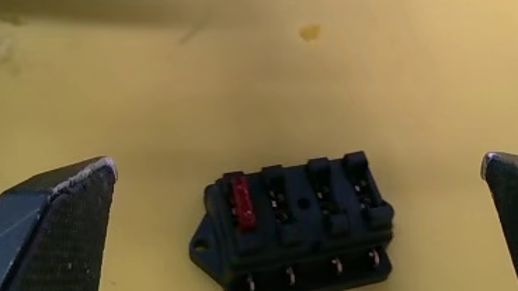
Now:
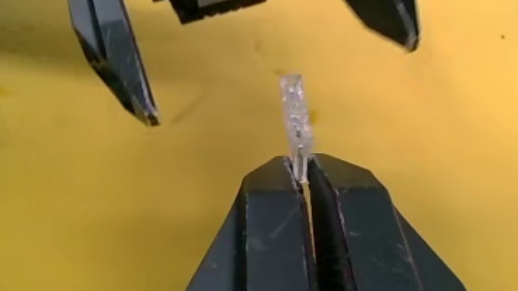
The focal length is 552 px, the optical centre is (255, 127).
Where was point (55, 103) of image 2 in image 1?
[67, 30]
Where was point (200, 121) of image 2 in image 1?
[206, 41]
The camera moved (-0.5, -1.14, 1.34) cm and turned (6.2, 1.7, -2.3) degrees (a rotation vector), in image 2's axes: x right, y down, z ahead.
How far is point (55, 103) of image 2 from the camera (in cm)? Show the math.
In image 1: (67, 30)
Lens distortion: small
Corrected for the turn = (67, 30) rotated by (-6.2, -1.7, 2.3) degrees = (54, 82)
Shift in y = 82 - 103 = -21 px
Pixels from centre = 82 - 127 = -45 px
Depth = (focal length * move down - pixels from centre * move ahead) / shift = (552 * (-1.14) - (-45) * 1.34) / (-21) = (-629.28 - (-60.3)) / (-21) = -568.98 / (-21) = 27.1 cm
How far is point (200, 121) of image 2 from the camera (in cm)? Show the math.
In image 1: (206, 41)
Lens distortion: small
Corrected for the turn = (206, 41) rotated by (-6.2, -1.7, 2.3) degrees = (192, 99)
Shift in y = 99 - 121 = -22 px
Pixels from centre = 99 - 127 = -28 px
Depth = (focal length * move down - pixels from centre * move ahead) / shift = (552 * (-1.14) - (-28) * 1.34) / (-22) = (-629.28 - (-37.52)) / (-22) = -591.76 / (-22) = 26.9 cm
